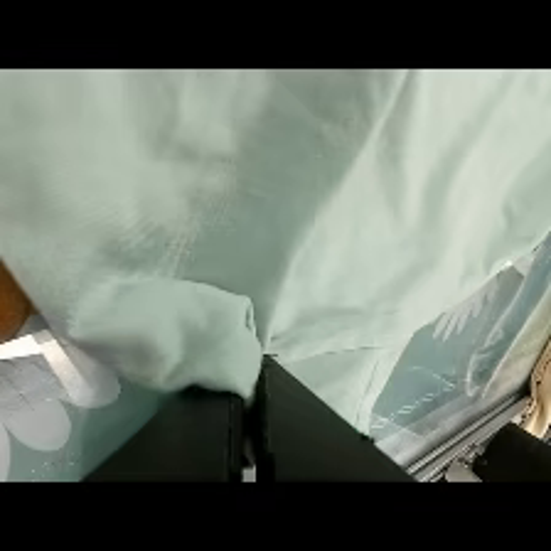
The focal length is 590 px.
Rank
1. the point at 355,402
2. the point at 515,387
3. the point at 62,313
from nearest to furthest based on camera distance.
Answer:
the point at 62,313 → the point at 355,402 → the point at 515,387

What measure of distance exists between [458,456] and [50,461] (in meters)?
0.46

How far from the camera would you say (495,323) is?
0.45 metres

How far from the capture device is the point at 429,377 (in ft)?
1.30

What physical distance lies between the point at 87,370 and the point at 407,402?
0.884 ft

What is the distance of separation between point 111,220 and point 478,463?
548 mm

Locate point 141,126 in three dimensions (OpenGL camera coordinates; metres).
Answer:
(-0.027, 0.037, -0.139)

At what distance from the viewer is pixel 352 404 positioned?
0.32 metres

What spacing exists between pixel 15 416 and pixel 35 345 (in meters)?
0.02

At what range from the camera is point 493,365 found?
504mm

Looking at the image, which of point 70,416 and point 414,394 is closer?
point 70,416

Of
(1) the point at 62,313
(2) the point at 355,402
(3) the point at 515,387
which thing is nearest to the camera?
(1) the point at 62,313

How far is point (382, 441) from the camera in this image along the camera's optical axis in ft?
1.27

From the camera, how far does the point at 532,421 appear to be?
65.9 cm

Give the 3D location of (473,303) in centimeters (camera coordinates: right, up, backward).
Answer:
(14.3, -1.2, -39.0)

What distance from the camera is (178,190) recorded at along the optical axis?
0.16 m

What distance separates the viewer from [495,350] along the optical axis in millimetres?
489

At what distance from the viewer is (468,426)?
54.3 cm

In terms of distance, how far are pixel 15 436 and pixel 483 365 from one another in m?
0.41

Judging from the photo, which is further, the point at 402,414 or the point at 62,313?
the point at 402,414

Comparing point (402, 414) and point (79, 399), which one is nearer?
point (79, 399)

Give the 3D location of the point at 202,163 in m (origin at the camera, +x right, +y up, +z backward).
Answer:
(-0.015, 0.033, -0.161)

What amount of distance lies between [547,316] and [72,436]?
1.691 feet
